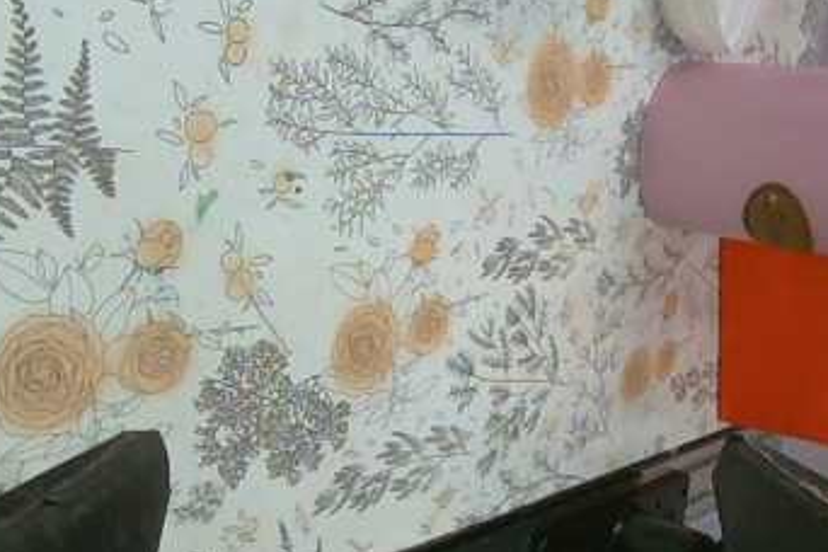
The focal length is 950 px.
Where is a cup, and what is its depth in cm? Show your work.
Pixel: (790, 158)
Edge pixels: (775, 245), (802, 68)
Size in the image = √((802 - 775)² + (245 - 68)²) = 179 px
True size ≈ 9.9 cm
Distance from the camera = focal length · true size / size in the image = 950 · 9.9 / 179 = 52.5 cm
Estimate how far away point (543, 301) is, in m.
0.52
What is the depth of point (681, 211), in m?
0.57
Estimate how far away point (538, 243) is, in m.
0.50
